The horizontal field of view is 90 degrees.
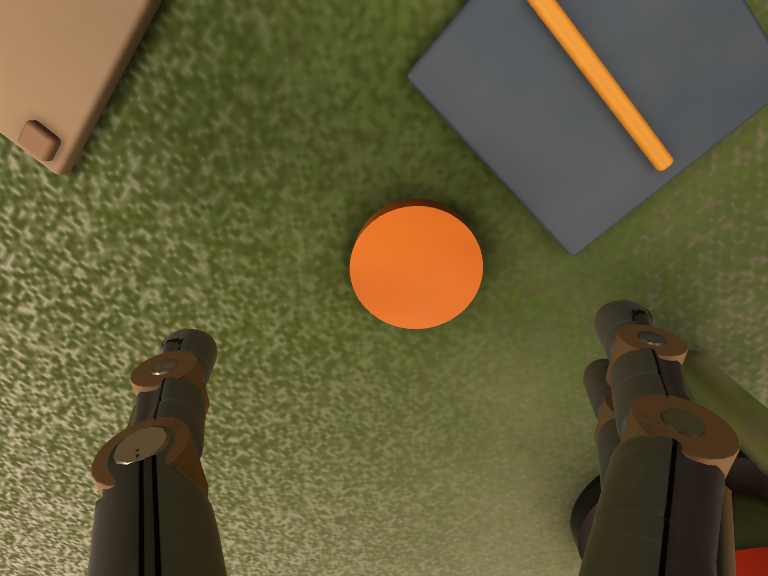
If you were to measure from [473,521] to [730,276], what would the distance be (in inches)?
7.89

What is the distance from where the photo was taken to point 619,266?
0.171 meters

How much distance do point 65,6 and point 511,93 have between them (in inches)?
6.26

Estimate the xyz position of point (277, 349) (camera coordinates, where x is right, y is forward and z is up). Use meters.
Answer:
(-0.056, 0.200, -0.032)

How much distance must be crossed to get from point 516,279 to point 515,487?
0.140 meters

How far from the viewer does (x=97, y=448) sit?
23.9 centimetres

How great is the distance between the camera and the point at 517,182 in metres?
0.150

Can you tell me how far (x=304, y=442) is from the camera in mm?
227

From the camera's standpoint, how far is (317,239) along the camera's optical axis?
0.567ft

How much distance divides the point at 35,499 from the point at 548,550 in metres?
0.353

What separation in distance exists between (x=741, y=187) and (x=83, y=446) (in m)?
0.370

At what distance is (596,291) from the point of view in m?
0.176

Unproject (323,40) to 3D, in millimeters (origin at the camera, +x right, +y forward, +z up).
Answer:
(-22, 140, 91)

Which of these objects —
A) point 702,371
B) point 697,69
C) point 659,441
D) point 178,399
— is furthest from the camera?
point 702,371

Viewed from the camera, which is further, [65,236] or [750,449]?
[65,236]

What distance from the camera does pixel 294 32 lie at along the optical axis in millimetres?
140

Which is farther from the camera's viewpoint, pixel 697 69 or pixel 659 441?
pixel 697 69

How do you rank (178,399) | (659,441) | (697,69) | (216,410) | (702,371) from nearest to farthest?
(659,441)
(178,399)
(697,69)
(702,371)
(216,410)

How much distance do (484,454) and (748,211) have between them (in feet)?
0.561

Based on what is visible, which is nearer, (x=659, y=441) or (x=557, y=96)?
(x=659, y=441)

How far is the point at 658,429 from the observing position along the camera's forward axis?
63 millimetres

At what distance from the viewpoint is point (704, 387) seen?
0.552 feet

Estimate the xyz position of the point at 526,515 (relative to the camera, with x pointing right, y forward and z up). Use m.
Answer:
(0.091, 0.244, -0.145)
